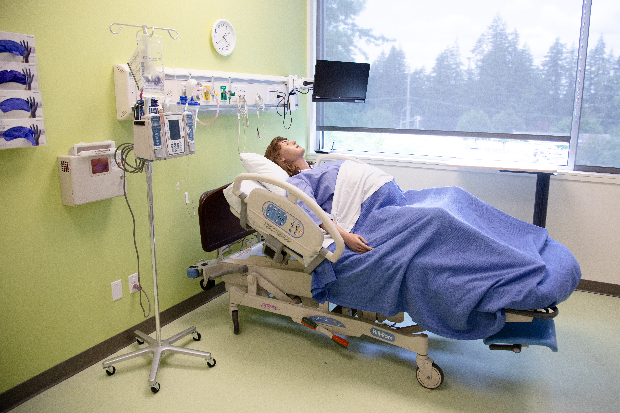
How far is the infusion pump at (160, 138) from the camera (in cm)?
188.6
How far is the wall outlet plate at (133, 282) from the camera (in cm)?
236.7
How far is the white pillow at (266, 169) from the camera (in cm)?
243.6
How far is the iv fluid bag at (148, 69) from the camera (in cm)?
190.5
